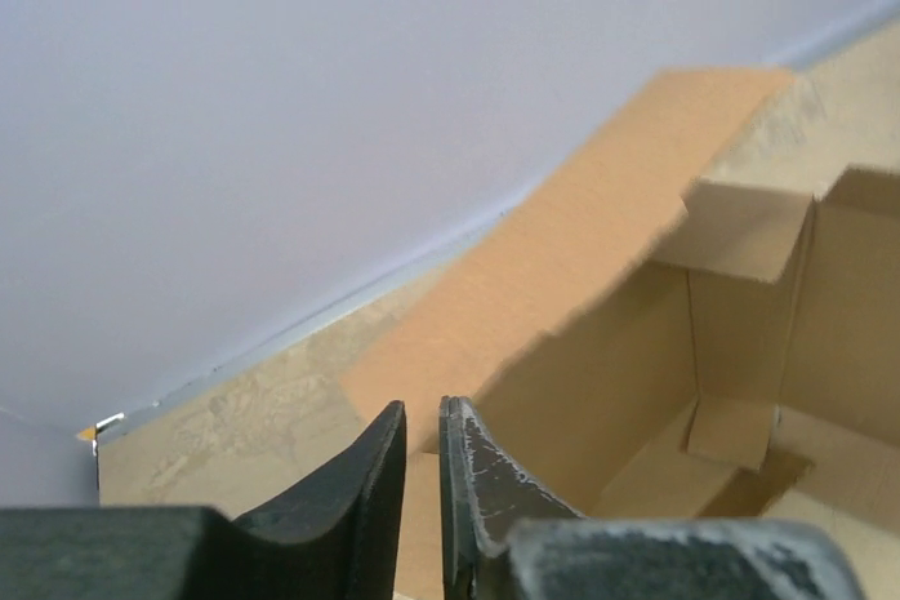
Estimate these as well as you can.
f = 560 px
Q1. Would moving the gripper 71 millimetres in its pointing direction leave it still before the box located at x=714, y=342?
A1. yep

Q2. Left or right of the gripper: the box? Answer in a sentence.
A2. With the gripper as reference, the box sits to the right.

